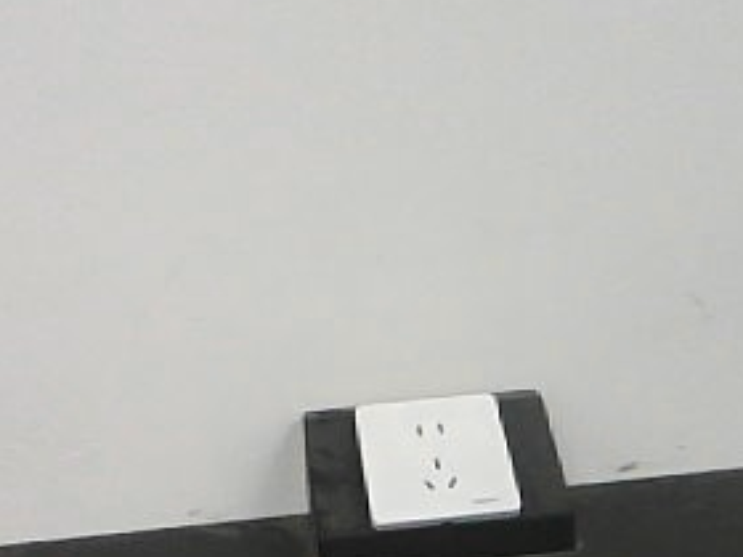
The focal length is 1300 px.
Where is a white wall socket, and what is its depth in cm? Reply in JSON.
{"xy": [436, 454], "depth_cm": 75.7}
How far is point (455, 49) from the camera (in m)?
0.72
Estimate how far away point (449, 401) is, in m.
0.78
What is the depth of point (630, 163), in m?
0.75
